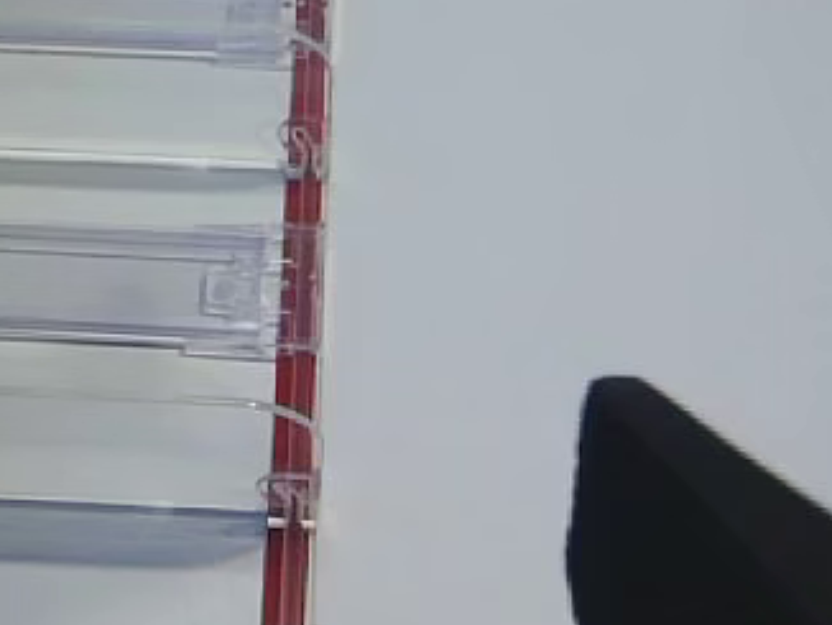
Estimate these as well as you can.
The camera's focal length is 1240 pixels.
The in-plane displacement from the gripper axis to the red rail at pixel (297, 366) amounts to 1.1 centimetres right and 9.8 centimetres down.
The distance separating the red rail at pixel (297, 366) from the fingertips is 20.5 centimetres.
